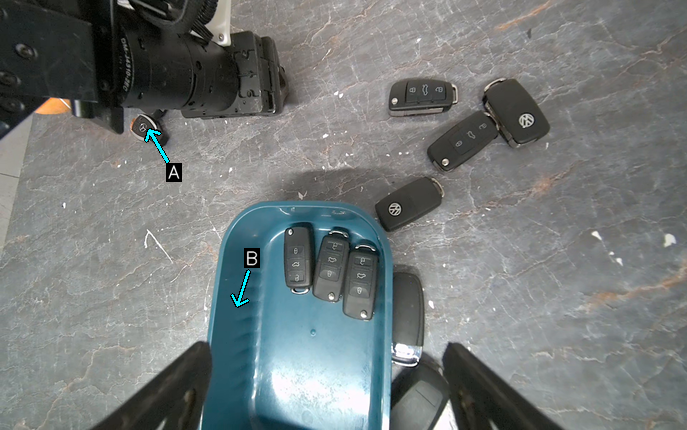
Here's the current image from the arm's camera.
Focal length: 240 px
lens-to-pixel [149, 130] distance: 36.0 centimeters
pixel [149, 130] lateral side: Left
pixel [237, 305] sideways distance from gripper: 10.0 centimeters to the left
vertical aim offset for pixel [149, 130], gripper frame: 3.3 centimeters up
